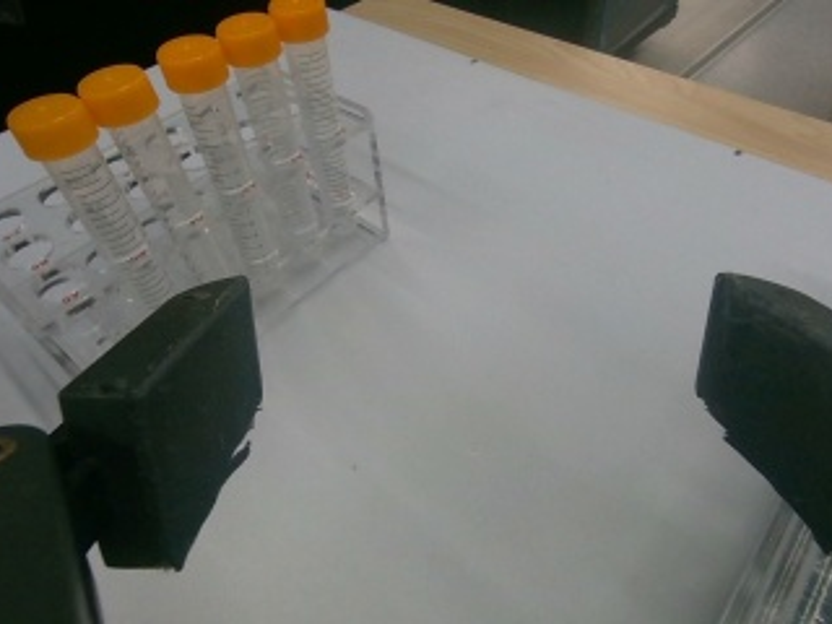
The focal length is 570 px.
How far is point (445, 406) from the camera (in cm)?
23.2
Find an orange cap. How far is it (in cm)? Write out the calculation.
Position in the image: (50, 123)
Endpoints: (19, 143), (86, 109)
Apparent span = sqrt((86 - 19)**2 + (143 - 109)**2) = 75 px
Real span ~ 2.0 cm
Depth = focal length * real span / apparent span = 570 * 2.0 / 75 = 15.2 cm
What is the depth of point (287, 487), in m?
0.212
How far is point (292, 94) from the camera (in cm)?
23.7
